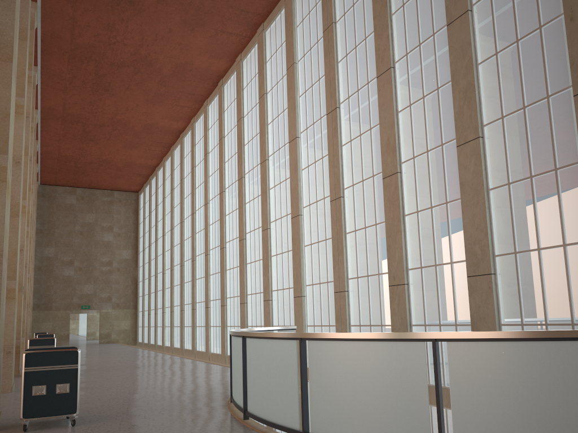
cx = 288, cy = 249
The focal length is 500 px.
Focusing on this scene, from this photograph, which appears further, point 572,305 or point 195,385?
point 195,385

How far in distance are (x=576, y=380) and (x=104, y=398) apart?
11.9m

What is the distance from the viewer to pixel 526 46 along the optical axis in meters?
11.7

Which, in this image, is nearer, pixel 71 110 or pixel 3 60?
pixel 3 60

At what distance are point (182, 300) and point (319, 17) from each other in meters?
24.6

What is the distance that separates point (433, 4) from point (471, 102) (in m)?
3.78

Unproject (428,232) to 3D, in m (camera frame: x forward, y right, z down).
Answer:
(14.48, 4.05, -0.50)

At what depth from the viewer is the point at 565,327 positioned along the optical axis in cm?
1060

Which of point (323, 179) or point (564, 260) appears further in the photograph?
point (323, 179)

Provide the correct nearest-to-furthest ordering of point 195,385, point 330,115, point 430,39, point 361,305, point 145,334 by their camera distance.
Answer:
1. point 430,39
2. point 195,385
3. point 361,305
4. point 330,115
5. point 145,334

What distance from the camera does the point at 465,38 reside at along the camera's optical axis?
43.4 feet

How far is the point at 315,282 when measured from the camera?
66.8 ft

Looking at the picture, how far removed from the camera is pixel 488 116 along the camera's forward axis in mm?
12659

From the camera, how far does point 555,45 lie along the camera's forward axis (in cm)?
1105

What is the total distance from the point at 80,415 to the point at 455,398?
28.1ft

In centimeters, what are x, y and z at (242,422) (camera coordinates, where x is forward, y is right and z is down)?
(983, -92, 342)

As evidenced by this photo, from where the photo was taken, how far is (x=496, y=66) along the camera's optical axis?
12.5 meters

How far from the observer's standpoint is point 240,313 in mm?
27383

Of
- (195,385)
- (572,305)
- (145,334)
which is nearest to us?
(572,305)

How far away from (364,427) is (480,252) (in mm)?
7128

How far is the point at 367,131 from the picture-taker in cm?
1738

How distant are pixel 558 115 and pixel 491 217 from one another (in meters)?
2.74

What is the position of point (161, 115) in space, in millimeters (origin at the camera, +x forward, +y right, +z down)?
(37132, -9462, -9967)
